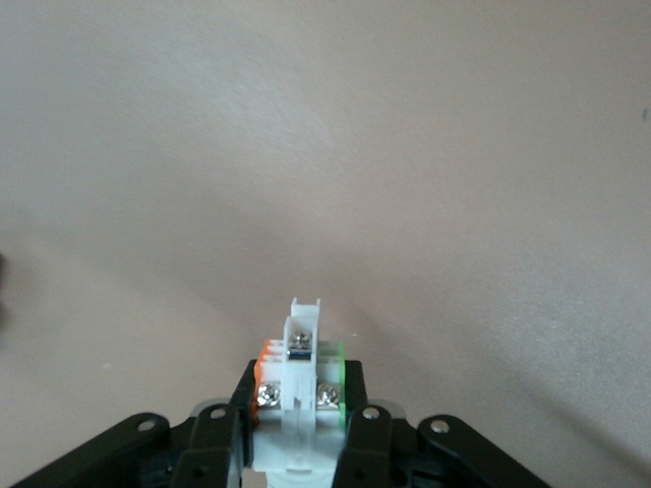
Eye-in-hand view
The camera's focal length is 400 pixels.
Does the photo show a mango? no
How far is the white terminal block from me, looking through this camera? 127 millimeters
